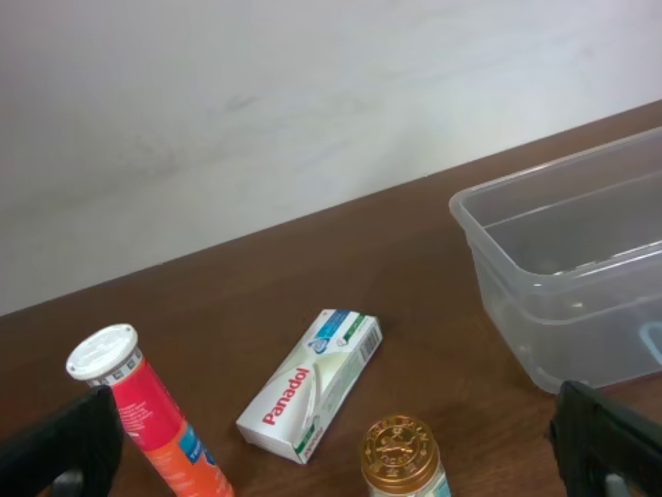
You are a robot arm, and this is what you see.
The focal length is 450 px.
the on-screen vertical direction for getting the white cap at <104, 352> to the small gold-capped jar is down
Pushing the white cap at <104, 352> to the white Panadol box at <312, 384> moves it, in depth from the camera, farther
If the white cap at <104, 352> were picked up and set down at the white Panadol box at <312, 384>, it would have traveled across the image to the right.
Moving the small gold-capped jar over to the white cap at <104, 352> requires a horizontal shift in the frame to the left.
